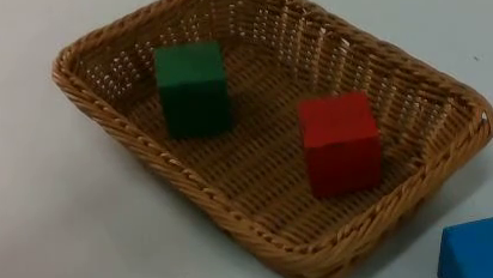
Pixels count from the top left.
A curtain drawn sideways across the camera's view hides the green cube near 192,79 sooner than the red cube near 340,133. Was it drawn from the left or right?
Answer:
left
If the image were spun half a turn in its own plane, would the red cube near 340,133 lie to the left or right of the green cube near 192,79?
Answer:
left
